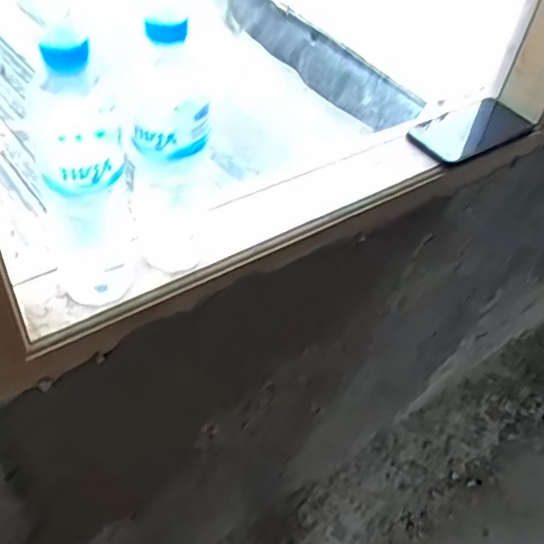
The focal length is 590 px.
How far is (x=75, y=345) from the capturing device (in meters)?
0.52

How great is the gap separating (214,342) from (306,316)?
155mm

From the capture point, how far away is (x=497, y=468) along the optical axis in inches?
60.65

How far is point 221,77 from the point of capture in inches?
64.36

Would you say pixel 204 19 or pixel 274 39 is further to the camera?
pixel 204 19

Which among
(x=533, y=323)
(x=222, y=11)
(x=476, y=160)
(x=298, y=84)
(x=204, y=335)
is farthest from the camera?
(x=533, y=323)

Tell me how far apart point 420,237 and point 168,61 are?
127.4cm

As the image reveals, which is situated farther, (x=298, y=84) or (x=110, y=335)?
(x=298, y=84)

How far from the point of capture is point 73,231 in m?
0.51

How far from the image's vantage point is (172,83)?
1.84m

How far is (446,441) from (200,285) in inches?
46.46

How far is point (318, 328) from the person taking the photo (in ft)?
2.92

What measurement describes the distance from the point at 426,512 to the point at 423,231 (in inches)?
36.80

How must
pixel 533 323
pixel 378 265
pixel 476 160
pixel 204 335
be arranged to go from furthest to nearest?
pixel 533 323
pixel 204 335
pixel 378 265
pixel 476 160

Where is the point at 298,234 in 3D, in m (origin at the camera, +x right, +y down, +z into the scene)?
(0.027, -0.039, 0.617)

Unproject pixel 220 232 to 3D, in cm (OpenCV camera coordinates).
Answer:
(-5.5, -4.2, 63.8)

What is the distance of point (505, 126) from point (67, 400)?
0.75 metres

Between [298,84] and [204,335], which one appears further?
[298,84]

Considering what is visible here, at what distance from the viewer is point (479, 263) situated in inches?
43.22

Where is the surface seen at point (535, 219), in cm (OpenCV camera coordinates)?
(45.0, -8.9, 102.7)

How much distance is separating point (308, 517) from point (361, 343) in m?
0.59

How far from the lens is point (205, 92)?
1723 mm

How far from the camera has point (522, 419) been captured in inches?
63.96
